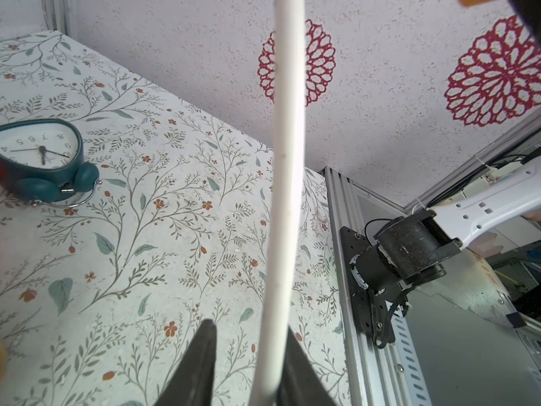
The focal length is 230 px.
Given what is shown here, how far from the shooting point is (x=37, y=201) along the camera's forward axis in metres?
0.217

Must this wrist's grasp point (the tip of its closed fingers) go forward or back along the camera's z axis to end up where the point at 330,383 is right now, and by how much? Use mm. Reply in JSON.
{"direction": "back", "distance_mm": 31}

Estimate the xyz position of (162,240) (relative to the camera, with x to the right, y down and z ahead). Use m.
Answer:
(-0.144, 0.046, 0.288)

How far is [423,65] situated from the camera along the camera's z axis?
1.624 ft

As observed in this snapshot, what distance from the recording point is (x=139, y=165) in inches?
13.43

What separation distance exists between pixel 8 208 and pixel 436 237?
0.542 metres

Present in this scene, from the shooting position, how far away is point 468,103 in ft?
1.751

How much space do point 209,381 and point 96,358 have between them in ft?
0.672

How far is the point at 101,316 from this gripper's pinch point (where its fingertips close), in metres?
0.205

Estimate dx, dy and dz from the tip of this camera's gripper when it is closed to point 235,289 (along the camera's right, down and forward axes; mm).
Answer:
(-39, 58, 206)

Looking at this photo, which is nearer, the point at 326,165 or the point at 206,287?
the point at 206,287

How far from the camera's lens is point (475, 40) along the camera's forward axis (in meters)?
0.466

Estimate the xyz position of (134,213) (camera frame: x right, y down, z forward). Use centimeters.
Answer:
(-18.5, 1.3, 29.1)

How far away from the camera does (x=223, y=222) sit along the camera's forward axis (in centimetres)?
35.8

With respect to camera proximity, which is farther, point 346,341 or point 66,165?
point 346,341

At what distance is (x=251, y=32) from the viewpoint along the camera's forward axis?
482mm

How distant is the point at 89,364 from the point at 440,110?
0.725m

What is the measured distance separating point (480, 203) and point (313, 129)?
13.99 inches

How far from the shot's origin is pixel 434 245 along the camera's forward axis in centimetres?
34.5

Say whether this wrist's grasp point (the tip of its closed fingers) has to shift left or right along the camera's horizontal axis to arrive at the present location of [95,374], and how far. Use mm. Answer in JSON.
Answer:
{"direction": "left", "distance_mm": 144}

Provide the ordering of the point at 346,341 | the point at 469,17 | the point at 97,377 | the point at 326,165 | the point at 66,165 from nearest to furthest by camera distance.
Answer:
the point at 97,377 → the point at 66,165 → the point at 346,341 → the point at 469,17 → the point at 326,165

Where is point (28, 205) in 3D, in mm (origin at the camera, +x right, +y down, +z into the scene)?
(-275, 2, 233)

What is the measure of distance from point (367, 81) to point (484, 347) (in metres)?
0.568

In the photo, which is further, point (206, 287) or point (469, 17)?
point (469, 17)

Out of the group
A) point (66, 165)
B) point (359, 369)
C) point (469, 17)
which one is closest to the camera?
point (66, 165)

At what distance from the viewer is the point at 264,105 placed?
57.2cm

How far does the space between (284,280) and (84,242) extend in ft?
0.926
